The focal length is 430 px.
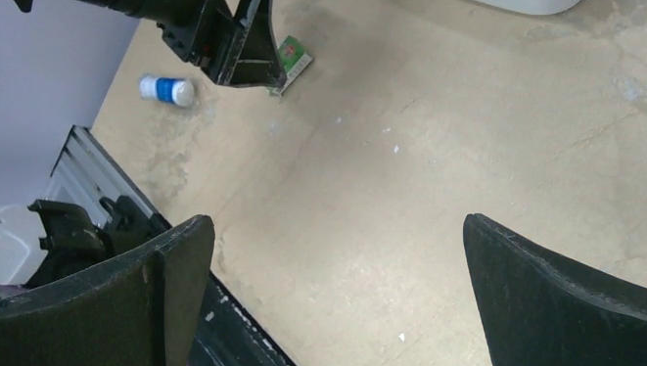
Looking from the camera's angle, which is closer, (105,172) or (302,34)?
(302,34)

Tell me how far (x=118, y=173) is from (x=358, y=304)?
422 mm

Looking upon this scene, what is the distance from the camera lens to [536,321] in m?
0.09

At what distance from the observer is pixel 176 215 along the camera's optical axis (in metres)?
0.55

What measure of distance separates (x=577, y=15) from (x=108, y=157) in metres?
0.62

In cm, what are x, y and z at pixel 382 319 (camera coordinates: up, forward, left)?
(-12.2, 37.8, -5.3)

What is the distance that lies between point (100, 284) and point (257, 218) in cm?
38.5

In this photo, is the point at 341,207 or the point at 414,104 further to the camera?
the point at 341,207

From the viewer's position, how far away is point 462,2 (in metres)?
0.37

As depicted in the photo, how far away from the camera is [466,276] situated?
342mm

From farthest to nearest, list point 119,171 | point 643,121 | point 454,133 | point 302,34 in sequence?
point 119,171 > point 302,34 > point 454,133 > point 643,121

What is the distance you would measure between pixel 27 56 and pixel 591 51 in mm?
691

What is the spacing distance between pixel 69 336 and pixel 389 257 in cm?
32.6

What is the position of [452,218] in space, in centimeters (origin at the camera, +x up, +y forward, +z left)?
(-3.0, 35.4, -10.9)

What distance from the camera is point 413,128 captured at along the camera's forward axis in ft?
1.26

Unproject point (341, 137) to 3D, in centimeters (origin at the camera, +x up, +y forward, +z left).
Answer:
(4.6, 42.5, -1.8)

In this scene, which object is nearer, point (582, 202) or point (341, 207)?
point (582, 202)

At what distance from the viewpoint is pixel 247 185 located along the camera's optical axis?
48.7 centimetres

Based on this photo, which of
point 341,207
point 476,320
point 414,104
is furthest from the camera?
point 341,207

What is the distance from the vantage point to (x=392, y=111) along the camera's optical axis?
0.40 meters

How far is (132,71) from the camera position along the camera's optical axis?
64.3 centimetres

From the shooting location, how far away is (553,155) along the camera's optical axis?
0.32m

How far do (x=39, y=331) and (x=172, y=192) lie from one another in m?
0.51
